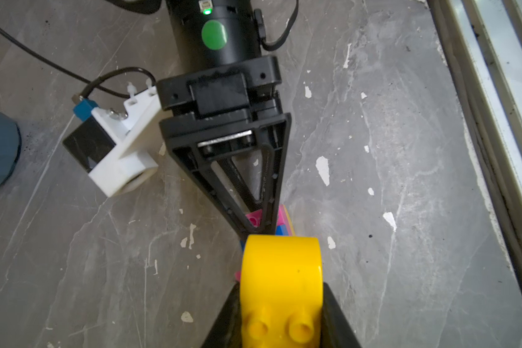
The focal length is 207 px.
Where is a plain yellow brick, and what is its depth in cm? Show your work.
Location: (281, 265)
Opposite edges: (239, 302), (323, 302)
Size in pixels = 323 − 239 = 84 px
Physical size ≈ 2.9 cm
Distance from the camera = focal length × physical size / size in pixels = 207 × 2.9 / 84 = 7.1 cm
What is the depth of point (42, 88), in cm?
29.7
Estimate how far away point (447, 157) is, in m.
0.180
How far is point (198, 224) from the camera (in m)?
0.215
